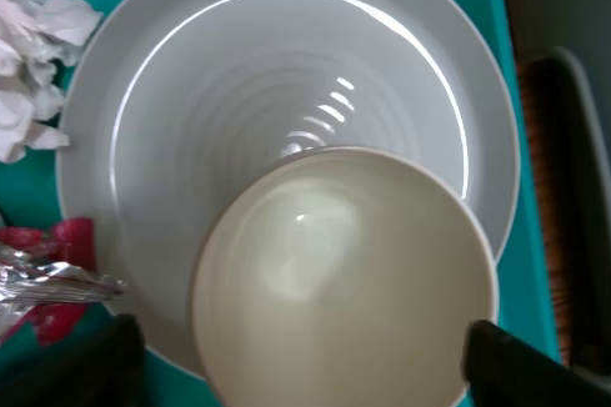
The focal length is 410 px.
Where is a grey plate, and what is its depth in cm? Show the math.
Position in the image: (255, 64)
Edge pixels: (64, 214), (490, 52)
Apparent size = sqrt((490 - 64)^2 + (214 - 52)^2) = 456 px
Physical size ≈ 18.7 cm
Distance from the camera = focal length * physical size / apparent size = 410 * 18.7 / 456 = 16.8 cm
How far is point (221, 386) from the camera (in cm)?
9.8
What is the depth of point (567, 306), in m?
0.200
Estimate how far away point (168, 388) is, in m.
0.184
